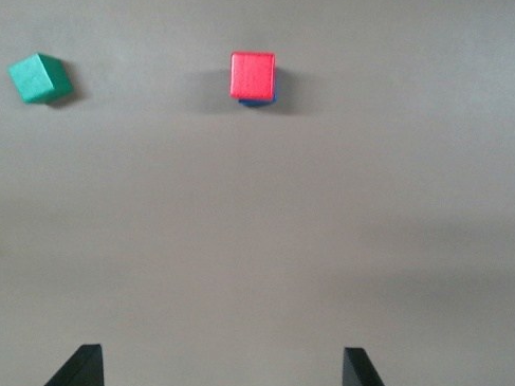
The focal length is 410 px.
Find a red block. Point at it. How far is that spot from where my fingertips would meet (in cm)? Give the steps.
Where the fingertips would meet: at (227, 357), depth ≈ 16.4 cm
Red block: at (252, 74), depth ≈ 45.7 cm
Forward = object depth - fingertip depth = 45.7 - 16.4 = 29.3 cm
Right of the fingertips ≈ 0.8 cm
Down from the fingertips ≈ -21.0 cm
Straight-line distance = √(forward² + right² + down²) = √(29.3² + 0.8² + (-21.0)²) = 36.1 cm
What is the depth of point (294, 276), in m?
0.607
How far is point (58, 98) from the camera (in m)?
0.576
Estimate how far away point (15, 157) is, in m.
0.598
